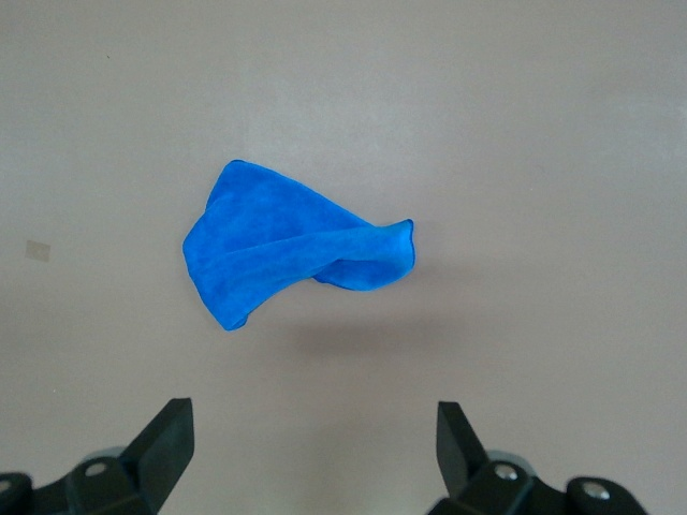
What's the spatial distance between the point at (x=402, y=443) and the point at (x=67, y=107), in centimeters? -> Looks like 62.0 centimeters.
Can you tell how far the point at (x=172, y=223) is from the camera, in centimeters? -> Close to 53.3 centimeters.
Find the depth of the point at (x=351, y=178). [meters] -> The depth is 0.530 meters.
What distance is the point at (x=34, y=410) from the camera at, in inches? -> Approximately 22.3 inches.
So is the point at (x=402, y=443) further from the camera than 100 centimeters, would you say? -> no
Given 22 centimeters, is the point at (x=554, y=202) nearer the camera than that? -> no
